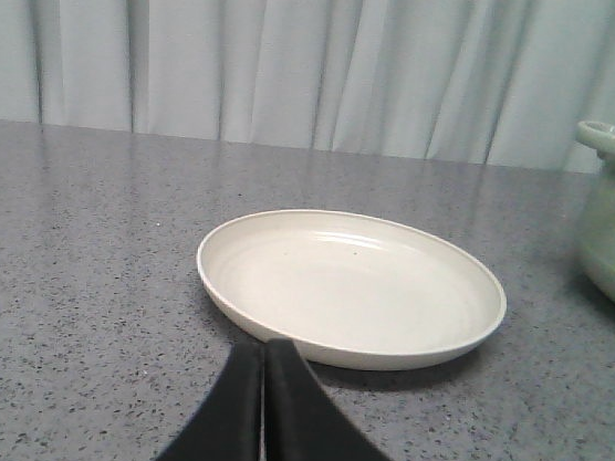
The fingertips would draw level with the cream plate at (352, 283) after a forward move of 24.4 cm.
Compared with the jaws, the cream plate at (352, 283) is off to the right.
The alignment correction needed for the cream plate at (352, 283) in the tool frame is 6.9 cm right and 9.7 cm down.
